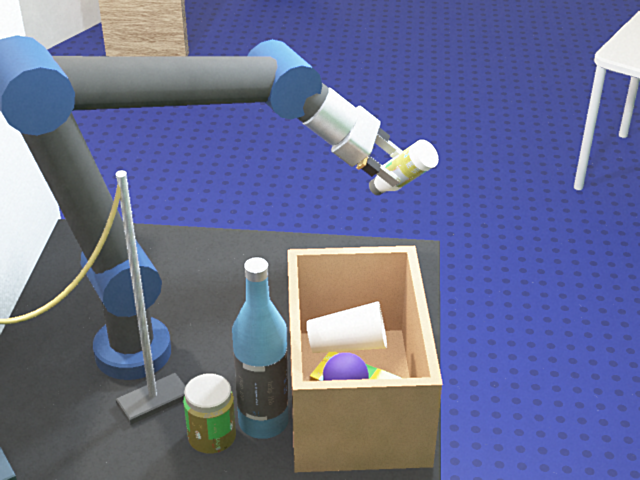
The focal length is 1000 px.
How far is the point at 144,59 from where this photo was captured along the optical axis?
138.8 centimetres

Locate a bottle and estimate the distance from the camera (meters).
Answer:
(407, 167), 1.660 meters

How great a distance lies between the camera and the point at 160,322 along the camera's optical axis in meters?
1.636

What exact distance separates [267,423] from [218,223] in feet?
5.260

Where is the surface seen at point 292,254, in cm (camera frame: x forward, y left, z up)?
(156.0, 4.3, -2.3)

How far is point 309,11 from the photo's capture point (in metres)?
4.195

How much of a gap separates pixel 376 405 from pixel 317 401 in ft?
0.266

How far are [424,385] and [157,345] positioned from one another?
0.472m

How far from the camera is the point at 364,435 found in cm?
139.5

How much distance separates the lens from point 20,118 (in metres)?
1.243

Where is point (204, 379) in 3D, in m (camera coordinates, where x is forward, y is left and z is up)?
(1.441, 0.166, -0.201)

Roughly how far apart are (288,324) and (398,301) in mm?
193

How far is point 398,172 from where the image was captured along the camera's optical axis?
1.675 metres

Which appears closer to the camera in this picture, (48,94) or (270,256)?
(48,94)

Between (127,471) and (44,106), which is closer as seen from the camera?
(44,106)

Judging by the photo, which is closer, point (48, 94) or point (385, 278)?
point (48, 94)

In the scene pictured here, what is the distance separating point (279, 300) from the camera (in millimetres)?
1732

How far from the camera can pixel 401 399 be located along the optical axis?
135.4 centimetres
